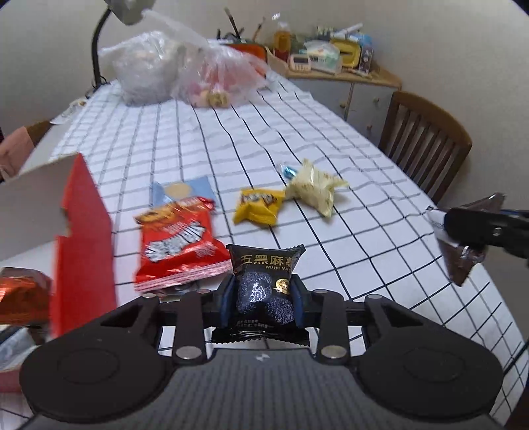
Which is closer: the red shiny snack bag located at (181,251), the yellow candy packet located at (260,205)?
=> The red shiny snack bag
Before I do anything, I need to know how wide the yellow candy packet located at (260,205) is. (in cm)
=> Approx. 5.1 centimetres
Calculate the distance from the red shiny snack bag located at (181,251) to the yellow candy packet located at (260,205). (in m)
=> Approx. 0.104 metres
